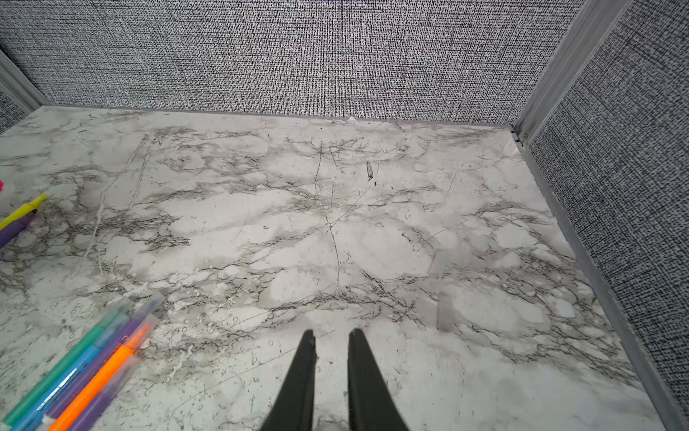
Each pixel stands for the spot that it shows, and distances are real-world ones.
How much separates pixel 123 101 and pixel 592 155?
39.25 inches

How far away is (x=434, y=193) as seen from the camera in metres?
0.404

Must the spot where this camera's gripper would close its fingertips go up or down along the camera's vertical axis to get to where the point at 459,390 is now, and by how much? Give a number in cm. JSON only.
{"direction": "down", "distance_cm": 12.5}

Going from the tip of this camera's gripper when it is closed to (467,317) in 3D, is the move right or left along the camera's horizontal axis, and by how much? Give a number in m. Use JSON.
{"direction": "right", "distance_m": 0.159}

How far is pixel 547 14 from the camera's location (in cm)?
40.4

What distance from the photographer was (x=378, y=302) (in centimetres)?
30.3

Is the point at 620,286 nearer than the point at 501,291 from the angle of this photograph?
No

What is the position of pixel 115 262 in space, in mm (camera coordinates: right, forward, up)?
(-313, 342, -70)

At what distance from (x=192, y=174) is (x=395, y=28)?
1.484 ft

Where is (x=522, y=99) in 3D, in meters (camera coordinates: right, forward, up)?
(0.390, 0.501, 0.215)

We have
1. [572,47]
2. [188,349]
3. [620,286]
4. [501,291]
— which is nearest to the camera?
[188,349]

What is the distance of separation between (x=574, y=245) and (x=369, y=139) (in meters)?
0.359

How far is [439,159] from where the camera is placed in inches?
17.79

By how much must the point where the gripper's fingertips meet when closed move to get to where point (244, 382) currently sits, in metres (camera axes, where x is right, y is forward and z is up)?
(-0.098, 0.162, -0.122)

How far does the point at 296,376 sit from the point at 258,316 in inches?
10.03

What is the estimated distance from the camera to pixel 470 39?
1.457 feet

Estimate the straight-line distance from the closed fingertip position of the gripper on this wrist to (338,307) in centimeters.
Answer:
21.5

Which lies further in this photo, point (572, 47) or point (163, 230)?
point (572, 47)

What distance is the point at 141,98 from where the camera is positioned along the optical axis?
1.967 ft

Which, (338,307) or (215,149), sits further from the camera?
(215,149)

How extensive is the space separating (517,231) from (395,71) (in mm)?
358

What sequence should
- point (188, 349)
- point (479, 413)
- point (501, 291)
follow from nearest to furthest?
point (479, 413) < point (188, 349) < point (501, 291)

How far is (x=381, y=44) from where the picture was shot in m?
0.467

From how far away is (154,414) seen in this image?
0.244 meters

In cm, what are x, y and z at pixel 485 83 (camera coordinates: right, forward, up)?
(30.6, 49.0, 23.9)

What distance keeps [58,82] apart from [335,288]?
841 mm

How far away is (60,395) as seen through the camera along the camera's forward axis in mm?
246
